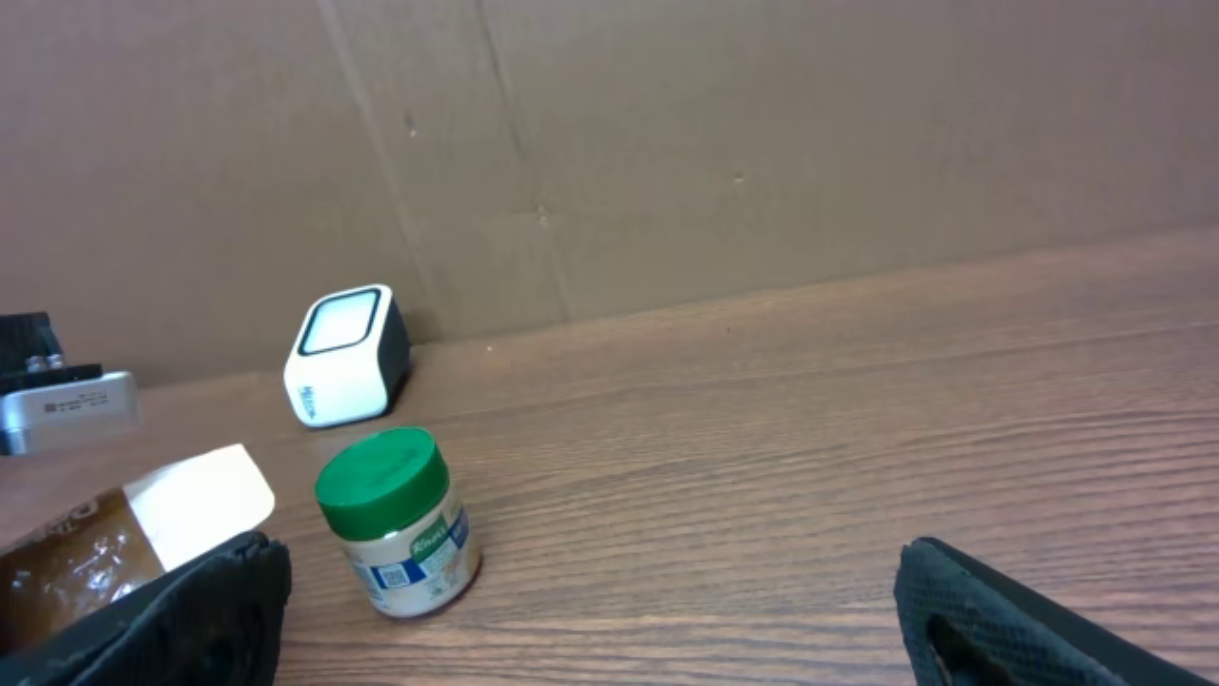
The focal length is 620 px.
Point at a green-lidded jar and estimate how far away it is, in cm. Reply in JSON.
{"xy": [387, 496], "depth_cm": 30.2}
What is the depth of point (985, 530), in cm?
30.2
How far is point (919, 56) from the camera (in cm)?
49.9
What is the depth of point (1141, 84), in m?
0.49
